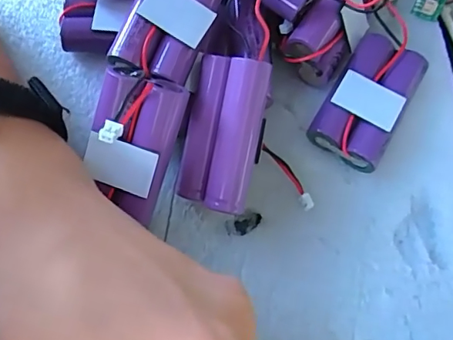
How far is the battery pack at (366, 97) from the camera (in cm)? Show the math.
Endpoints: (405, 48), (345, 162)
Actual span ~ 6.4 cm
Span in pixels = sqrt((405 - 345)**2 + (162 - 48)**2) = 129 px
Focal length ~ 490 px
Distance from the camera = focal length * actual span / span in pixels = 490 * 6.4 / 129 = 24.3 cm
